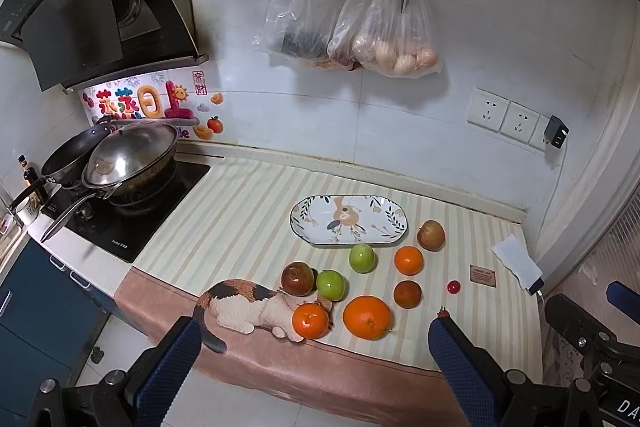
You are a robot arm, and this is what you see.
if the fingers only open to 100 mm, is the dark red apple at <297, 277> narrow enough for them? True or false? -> true
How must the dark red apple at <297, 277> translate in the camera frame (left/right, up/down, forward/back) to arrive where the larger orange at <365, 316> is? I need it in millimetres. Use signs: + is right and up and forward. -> 115, -57, -65
